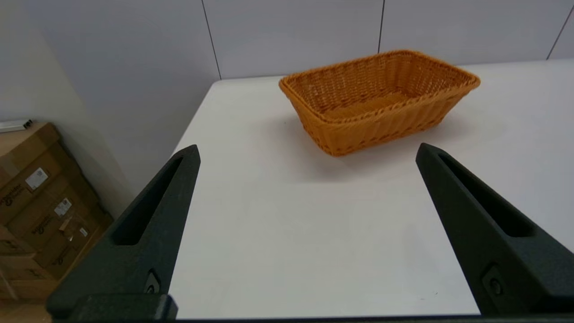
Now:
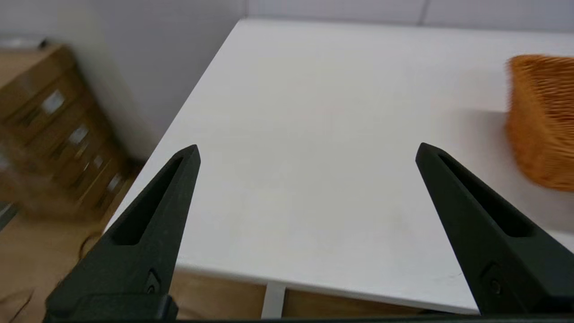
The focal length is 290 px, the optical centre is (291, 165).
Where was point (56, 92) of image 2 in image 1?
[40, 168]
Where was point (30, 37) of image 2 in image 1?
[15, 121]
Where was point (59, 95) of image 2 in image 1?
[43, 170]
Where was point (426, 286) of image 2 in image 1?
[412, 306]
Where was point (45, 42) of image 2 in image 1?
[30, 122]
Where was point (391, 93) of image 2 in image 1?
hidden
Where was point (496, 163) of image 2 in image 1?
hidden
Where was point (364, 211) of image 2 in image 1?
[346, 243]
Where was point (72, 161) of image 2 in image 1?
[57, 235]
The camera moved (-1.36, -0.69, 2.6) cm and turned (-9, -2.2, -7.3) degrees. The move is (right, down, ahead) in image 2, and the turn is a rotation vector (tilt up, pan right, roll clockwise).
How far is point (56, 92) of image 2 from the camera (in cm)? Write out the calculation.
In image 1: (40, 168)
Lens distortion: small
Corrected for the turn = (40, 168) rotated by (9, 2.2, 7.3) degrees = (59, 92)
Disparity in x = 59 - 56 = 3 px, too small to triangulate
Estimated depth ~ 88.9 cm
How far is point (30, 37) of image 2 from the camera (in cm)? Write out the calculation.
In image 1: (15, 121)
Lens distortion: small
Corrected for the turn = (15, 121) rotated by (9, 2.2, 7.3) degrees = (34, 40)
Disparity in x = 34 - 30 = 4 px, too small to triangulate
Estimated depth ~ 88.1 cm
